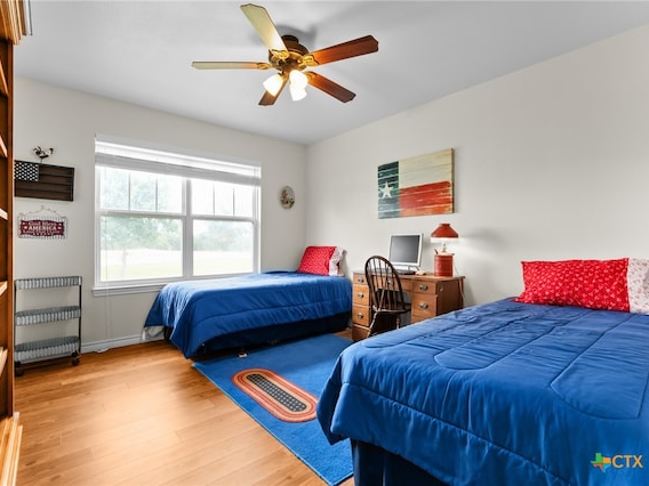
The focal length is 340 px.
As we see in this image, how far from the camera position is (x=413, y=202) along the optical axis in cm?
361

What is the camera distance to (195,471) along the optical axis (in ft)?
5.17

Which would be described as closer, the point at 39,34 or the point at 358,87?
the point at 39,34

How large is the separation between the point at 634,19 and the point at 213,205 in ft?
13.2

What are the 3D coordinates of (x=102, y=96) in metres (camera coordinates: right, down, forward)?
(-2.17, -1.43, 3.32)

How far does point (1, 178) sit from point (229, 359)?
215cm

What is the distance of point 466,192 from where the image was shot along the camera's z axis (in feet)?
10.5

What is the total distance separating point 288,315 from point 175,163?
2.14m

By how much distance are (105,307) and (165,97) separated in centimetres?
215

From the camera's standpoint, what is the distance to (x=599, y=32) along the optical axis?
2.32 metres

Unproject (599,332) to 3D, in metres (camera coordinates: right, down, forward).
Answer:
(1.29, 0.42, 1.60)

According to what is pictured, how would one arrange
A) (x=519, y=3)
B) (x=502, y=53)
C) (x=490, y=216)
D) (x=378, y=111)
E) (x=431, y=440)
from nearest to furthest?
(x=431, y=440) < (x=519, y=3) < (x=502, y=53) < (x=490, y=216) < (x=378, y=111)

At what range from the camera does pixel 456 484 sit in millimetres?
1056

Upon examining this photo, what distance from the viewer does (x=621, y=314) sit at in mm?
2016

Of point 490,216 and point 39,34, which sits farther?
point 490,216

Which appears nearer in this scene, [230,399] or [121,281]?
[230,399]

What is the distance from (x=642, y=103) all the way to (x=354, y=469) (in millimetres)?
2853

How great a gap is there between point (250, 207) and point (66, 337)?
2.38 meters

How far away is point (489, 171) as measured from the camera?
303cm

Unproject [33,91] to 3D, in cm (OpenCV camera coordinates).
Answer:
(-256, -133, 299)

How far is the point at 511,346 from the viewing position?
4.64ft

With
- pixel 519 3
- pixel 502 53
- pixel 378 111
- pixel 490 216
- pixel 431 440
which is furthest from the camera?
pixel 378 111

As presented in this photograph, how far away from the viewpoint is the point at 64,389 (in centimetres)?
244
